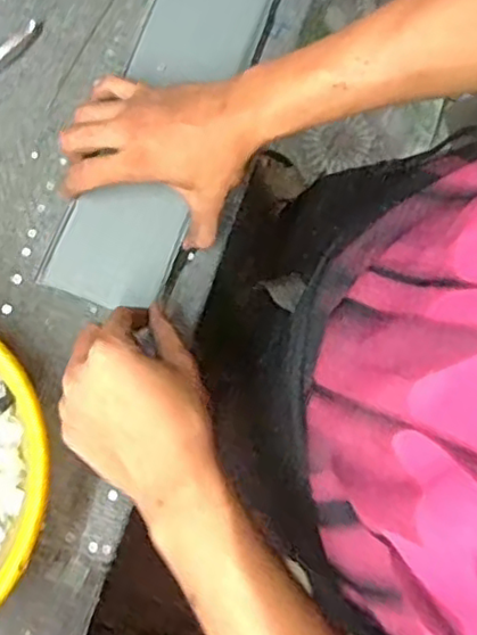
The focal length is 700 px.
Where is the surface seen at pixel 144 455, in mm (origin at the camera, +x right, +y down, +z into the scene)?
(-59, 78, 448)

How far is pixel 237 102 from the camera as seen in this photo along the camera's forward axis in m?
0.496

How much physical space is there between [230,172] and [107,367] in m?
0.175

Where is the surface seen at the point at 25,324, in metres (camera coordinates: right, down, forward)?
(-0.175, 0.004, 0.575)

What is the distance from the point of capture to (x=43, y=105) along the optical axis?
58.1 cm

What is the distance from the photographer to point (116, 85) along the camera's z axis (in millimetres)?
545

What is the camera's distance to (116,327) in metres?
0.474

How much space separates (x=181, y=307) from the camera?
0.590 m

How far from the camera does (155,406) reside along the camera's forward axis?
1.476 feet

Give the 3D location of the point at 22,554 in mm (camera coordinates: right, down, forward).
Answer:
(-144, 149, 494)

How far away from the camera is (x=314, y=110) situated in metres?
0.481

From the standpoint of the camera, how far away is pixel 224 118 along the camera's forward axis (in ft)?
1.641

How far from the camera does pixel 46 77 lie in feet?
1.918
